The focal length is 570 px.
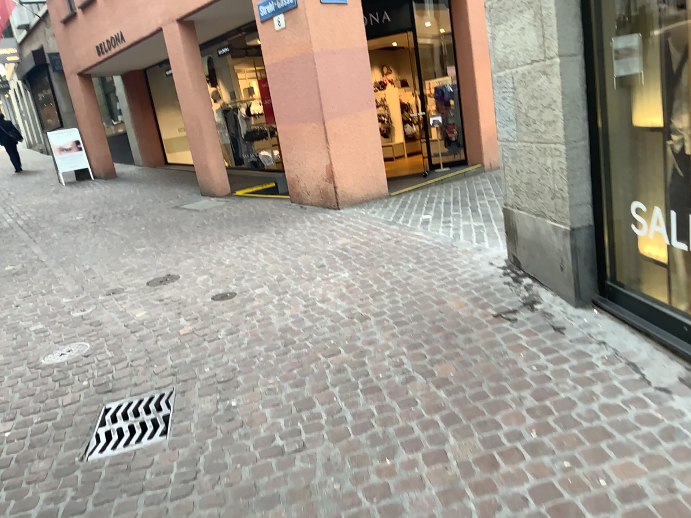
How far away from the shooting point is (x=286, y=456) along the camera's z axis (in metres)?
2.35

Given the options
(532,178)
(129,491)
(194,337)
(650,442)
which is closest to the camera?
(650,442)

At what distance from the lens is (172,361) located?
11.3ft

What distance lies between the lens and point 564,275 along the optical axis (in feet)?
10.8

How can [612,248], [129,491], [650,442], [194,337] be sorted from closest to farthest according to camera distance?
[650,442], [129,491], [612,248], [194,337]

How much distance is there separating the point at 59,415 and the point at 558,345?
259 centimetres

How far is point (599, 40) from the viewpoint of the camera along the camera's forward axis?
288cm

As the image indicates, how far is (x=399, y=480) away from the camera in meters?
2.10

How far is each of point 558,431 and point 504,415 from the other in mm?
227

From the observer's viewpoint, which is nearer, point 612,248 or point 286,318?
point 612,248

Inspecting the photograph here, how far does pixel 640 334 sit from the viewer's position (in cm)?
279

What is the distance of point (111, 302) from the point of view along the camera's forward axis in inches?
185

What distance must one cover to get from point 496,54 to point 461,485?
2704 millimetres

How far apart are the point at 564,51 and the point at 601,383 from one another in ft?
5.39

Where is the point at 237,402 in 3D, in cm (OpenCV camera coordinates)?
(-51, 71, 285)

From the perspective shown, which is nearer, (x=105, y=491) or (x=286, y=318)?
(x=105, y=491)

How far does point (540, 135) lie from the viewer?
3266 mm

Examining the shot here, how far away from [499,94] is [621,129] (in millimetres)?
1039

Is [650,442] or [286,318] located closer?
[650,442]

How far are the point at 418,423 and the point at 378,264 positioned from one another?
7.32 ft

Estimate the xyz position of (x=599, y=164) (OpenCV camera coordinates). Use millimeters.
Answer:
(1392, -507, 3072)

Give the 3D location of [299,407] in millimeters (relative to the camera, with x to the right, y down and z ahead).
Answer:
(-187, 698, 2701)

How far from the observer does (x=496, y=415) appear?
2373 mm
